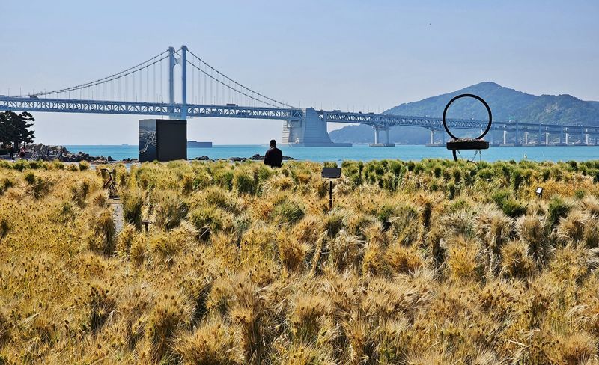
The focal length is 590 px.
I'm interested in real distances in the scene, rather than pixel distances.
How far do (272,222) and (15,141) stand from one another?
1737 inches

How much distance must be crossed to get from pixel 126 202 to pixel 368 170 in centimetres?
562

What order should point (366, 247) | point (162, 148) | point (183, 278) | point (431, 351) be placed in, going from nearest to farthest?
point (431, 351) < point (183, 278) < point (366, 247) < point (162, 148)

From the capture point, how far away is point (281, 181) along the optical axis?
941 cm

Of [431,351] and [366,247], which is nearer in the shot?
[431,351]

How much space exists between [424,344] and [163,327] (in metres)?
1.46

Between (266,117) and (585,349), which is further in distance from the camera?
(266,117)

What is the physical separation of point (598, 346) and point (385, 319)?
4.01 ft

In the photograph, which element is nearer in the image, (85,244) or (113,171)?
(85,244)

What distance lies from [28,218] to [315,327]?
3.93 m

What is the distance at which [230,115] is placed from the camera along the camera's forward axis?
73188 millimetres

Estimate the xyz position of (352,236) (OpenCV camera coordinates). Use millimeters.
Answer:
(485, 499, 5422)

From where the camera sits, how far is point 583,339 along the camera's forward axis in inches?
125

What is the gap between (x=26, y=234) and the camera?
5332 mm

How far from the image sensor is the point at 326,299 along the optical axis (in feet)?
12.0

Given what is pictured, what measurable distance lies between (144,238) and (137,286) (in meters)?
1.56

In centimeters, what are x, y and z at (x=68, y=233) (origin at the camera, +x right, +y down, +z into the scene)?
(-215, 48, 550)

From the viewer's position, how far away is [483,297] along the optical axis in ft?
12.5

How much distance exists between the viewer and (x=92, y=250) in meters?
5.22

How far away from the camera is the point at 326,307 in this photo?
3537 mm

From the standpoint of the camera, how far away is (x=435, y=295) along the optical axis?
395 cm

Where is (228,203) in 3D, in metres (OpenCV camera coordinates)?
(-0.86, 0.25, 7.19)

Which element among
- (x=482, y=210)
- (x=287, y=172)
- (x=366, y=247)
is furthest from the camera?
(x=287, y=172)
